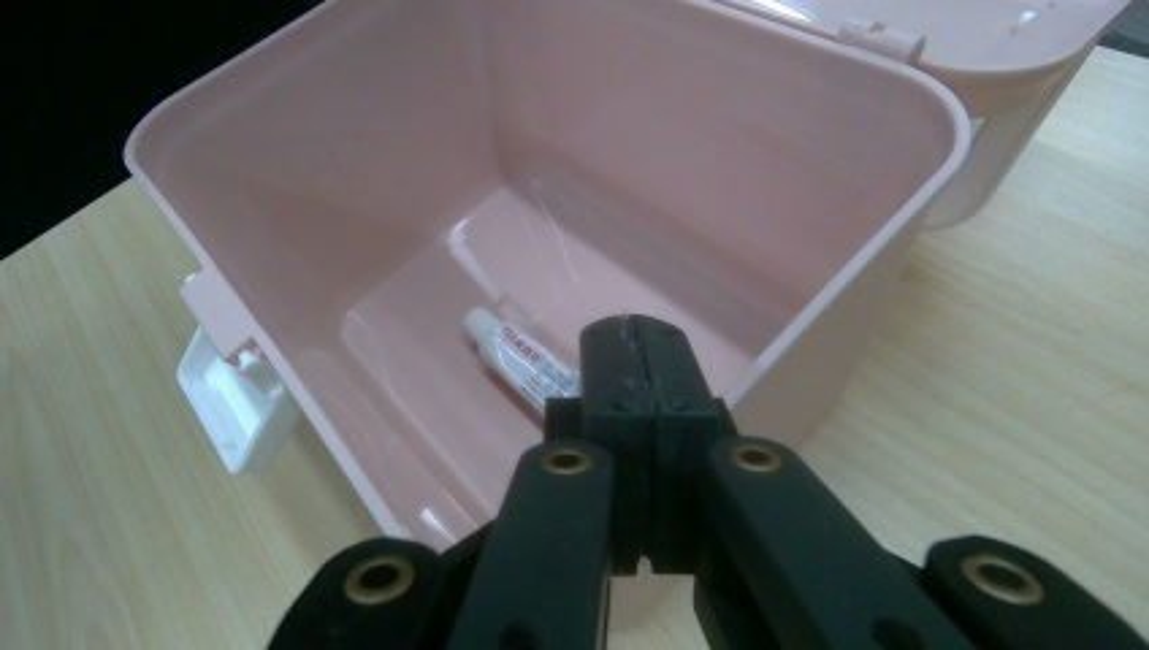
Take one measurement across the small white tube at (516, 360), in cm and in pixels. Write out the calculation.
Physical span ≈ 2.0 cm
Opposite edges: (501, 375), (536, 341)
Apparent span = √((536 − 501)² + (375 − 341)²) = 49 px
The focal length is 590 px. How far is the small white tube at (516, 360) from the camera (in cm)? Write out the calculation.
Distance = focal length × physical span ÷ apparent span = 590 × 2.0 ÷ 49 = 24.1 cm
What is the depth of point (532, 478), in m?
0.069
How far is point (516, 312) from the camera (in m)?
0.280
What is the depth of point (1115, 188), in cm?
25.8
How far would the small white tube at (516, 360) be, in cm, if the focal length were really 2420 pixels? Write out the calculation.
Distance = focal length × physical span ÷ apparent span = 2420 × 2.0 ÷ 49 = 98.8 cm
